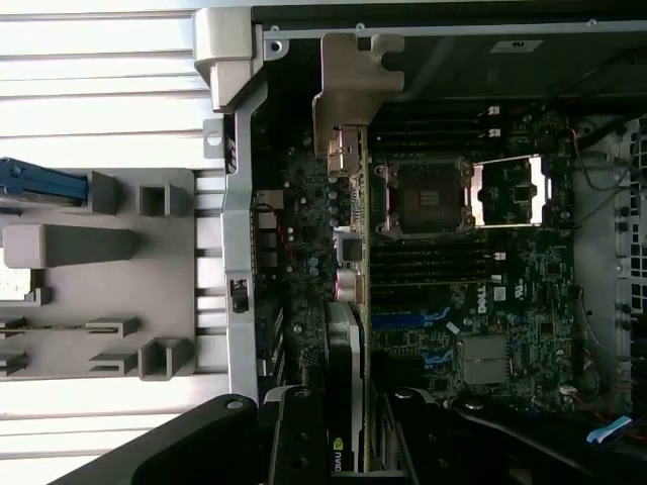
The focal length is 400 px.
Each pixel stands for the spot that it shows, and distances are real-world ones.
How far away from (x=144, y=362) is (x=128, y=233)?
12.5cm

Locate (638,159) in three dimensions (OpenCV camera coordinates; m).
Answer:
(0.308, -0.086, 0.384)

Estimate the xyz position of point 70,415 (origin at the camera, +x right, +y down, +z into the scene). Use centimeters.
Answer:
(-25.9, 17.3, 40.4)

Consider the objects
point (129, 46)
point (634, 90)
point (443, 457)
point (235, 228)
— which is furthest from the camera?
point (129, 46)

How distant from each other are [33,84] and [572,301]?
58.1 cm

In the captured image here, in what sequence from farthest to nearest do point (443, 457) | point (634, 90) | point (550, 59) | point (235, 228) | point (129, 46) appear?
point (129, 46)
point (634, 90)
point (550, 59)
point (235, 228)
point (443, 457)

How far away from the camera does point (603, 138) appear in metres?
0.405

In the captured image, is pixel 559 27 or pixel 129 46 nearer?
pixel 559 27

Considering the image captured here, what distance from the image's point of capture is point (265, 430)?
0.326 feet

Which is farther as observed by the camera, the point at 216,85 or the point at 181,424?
the point at 216,85

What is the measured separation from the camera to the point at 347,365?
131mm

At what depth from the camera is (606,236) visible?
0.403m

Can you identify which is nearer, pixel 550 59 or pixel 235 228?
pixel 235 228

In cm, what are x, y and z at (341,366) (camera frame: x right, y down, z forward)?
(0.6, 3.9, 13.1)

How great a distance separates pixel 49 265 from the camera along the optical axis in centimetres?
25.9

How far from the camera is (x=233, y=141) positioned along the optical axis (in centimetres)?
24.6

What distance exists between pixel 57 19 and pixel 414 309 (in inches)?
18.02

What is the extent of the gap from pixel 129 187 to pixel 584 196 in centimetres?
45.4

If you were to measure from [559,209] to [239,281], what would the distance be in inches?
12.80

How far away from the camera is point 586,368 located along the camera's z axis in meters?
0.390

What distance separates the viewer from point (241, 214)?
231 millimetres

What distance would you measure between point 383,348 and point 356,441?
266 mm

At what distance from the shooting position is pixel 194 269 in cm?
39.7
